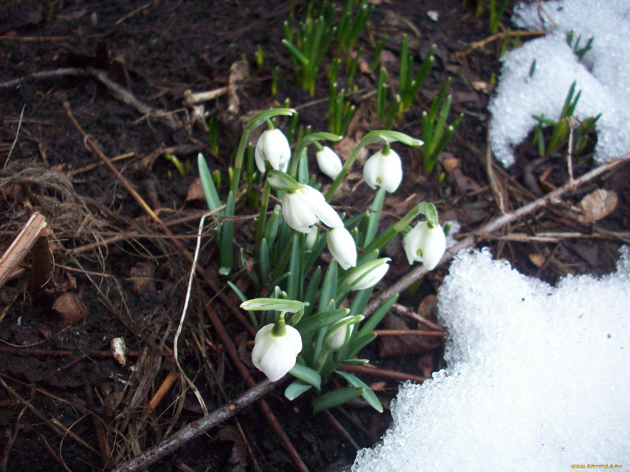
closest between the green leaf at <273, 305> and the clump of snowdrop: the green leaf
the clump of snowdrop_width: 9 centimeters
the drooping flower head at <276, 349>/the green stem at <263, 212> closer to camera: the drooping flower head
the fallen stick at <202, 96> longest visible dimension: 3 centimeters
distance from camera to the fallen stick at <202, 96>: 38 centimeters
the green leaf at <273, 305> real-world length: 2 centimeters
